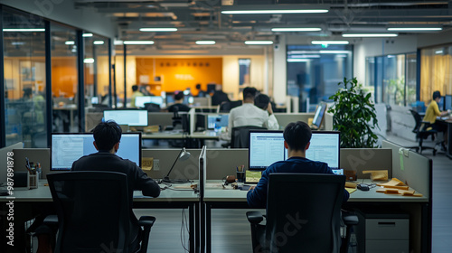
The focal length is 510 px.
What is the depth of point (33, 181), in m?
3.939
